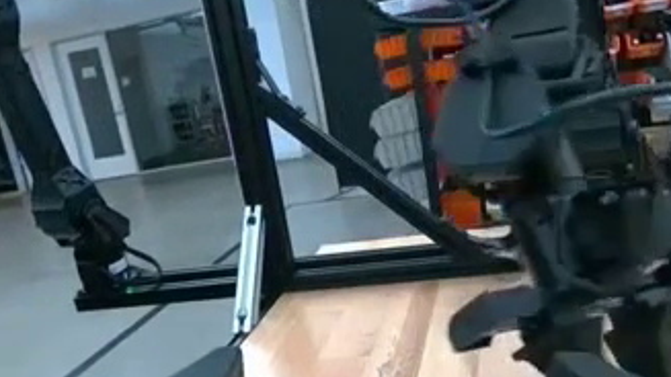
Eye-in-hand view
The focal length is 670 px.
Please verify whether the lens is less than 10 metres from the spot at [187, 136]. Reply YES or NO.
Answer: YES.
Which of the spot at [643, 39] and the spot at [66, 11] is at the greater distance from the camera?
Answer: It's the spot at [66, 11].
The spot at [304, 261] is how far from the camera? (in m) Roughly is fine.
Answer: The spot at [304, 261] sits about 0.8 metres away.
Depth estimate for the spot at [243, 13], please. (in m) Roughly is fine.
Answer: It's 0.7 metres away.
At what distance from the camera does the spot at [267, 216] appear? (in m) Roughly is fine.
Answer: Close to 0.7 metres.
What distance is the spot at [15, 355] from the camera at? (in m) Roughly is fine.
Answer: Close to 3.0 metres.
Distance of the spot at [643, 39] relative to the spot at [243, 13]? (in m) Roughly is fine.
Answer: Best guess: 1.7 metres.
